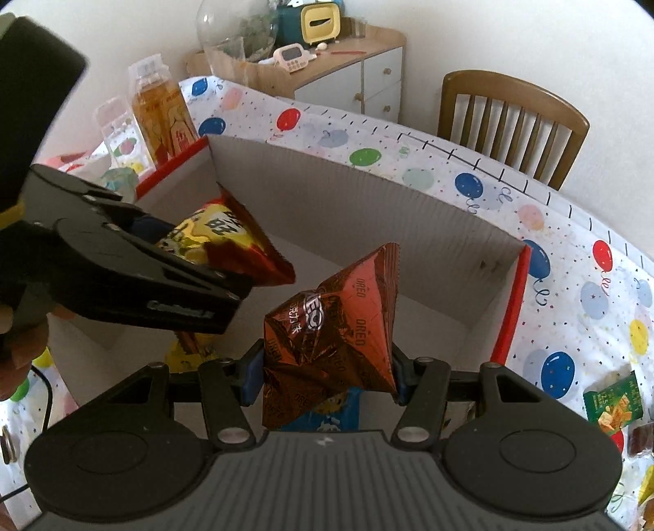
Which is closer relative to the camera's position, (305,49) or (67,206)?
(67,206)

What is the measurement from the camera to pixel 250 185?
0.878 ft

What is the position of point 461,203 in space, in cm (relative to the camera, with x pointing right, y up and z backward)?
(16.2, 8.1, -32.8)

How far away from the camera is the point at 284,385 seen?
119mm

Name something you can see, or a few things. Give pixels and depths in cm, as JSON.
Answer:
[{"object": "brown Oreo packet", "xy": [339, 326], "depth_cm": 11.7}, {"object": "blue pack", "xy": [335, 413], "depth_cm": 17.2}]

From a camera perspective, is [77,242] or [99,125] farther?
[99,125]

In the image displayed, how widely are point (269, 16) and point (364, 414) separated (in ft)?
2.960

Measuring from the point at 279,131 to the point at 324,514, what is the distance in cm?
48.0

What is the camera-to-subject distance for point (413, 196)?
18.4 centimetres

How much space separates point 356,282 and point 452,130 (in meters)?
0.835

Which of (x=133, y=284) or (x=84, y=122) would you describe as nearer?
(x=133, y=284)

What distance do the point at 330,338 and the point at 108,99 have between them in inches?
28.94

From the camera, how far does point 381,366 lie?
4.06 inches

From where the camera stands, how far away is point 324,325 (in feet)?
0.394

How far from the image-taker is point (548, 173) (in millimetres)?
717

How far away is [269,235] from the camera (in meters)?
0.305

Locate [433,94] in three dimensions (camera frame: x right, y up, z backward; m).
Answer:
(0.382, 0.619, -0.882)

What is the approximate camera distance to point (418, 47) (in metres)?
0.778
